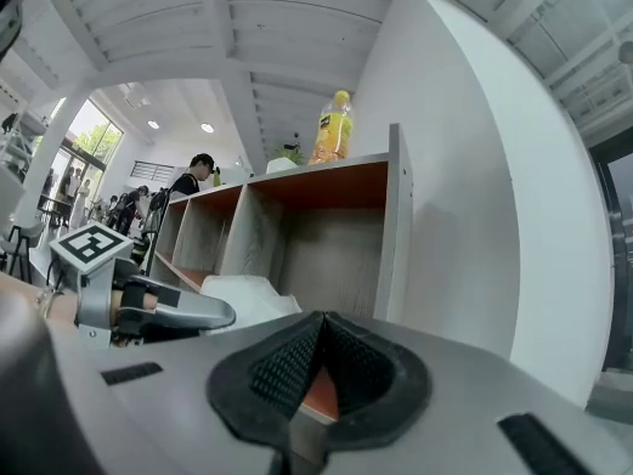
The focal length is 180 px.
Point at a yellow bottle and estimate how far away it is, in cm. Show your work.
Position in the image: (337, 117)
Opposite edges: (319, 126), (350, 133)
Apparent span = √((350 − 319)² + (133 − 126)²) = 32 px
Physical span ≈ 5.4 cm
Distance from the camera = focal length × physical span ÷ apparent span = 180 × 5.4 ÷ 32 = 30.4 cm
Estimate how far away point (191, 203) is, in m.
0.463
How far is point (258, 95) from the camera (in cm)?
181.3
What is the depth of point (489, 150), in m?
0.188
